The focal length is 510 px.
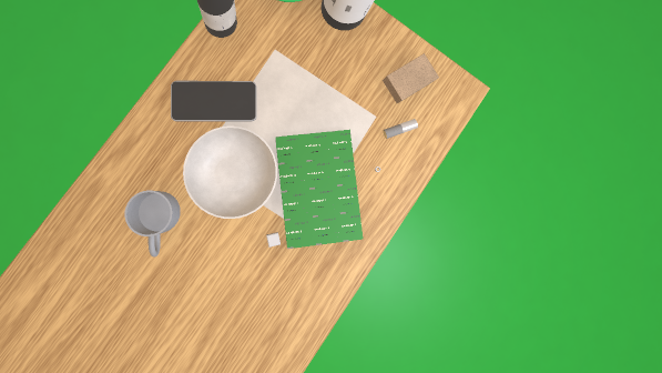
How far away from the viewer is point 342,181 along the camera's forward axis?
3.066ft

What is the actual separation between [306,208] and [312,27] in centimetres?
34.4

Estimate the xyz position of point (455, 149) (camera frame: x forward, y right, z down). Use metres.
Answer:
(1.793, 0.440, -0.132)

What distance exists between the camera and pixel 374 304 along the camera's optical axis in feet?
5.702

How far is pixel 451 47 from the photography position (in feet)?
5.912

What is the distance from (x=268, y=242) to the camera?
2.972 feet

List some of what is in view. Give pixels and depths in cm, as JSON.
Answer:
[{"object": "box", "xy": [410, 78], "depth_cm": 93.4}, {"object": "mug", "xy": [152, 215], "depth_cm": 89.6}]

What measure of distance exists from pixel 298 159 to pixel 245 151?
0.098 m

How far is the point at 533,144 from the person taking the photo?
6.019 ft

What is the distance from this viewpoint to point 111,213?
35.05 inches

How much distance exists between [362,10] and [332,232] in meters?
0.398

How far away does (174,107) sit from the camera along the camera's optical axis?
901mm

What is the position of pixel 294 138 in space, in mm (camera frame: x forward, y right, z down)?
(924, -68, -89)

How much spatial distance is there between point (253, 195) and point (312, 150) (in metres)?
0.135

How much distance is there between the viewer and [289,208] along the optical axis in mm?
920
